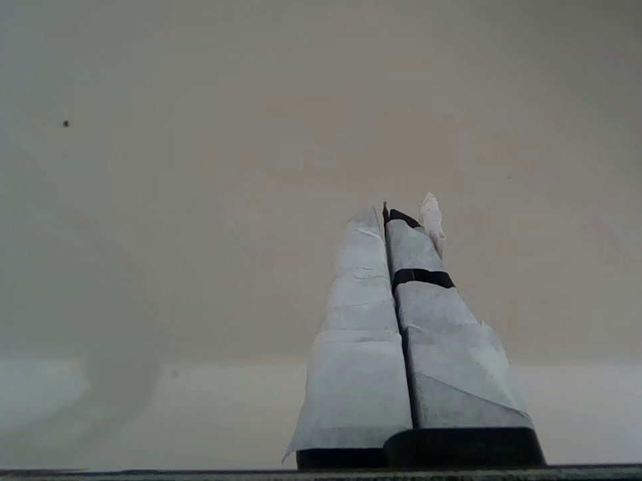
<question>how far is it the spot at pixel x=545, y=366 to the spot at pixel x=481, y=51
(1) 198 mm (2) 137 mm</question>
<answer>(1)</answer>
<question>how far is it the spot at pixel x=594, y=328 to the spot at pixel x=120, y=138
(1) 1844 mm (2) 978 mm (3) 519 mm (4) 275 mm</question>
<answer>(4)</answer>
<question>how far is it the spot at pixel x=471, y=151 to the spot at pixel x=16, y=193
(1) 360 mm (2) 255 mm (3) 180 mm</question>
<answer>(2)</answer>
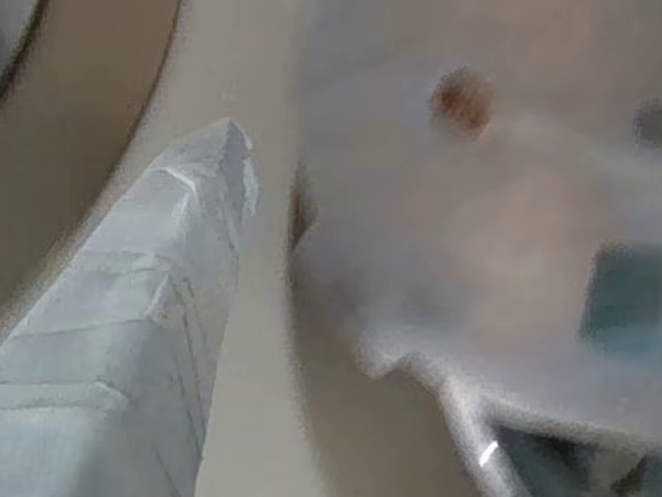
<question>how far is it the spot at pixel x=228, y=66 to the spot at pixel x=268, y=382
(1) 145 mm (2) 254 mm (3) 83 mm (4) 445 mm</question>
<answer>(3)</answer>
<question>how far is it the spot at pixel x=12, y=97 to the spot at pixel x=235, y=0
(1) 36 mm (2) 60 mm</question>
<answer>(2)</answer>
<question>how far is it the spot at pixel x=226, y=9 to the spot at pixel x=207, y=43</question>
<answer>11 mm</answer>
